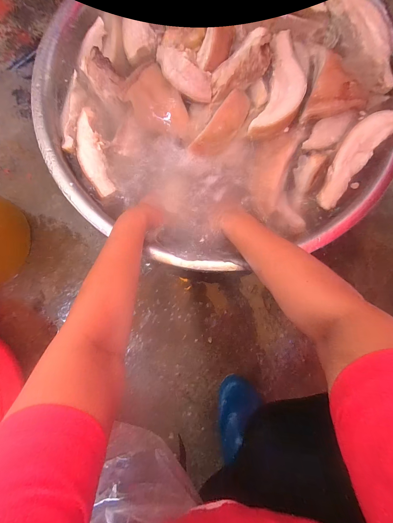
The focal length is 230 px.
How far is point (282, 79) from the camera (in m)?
0.391
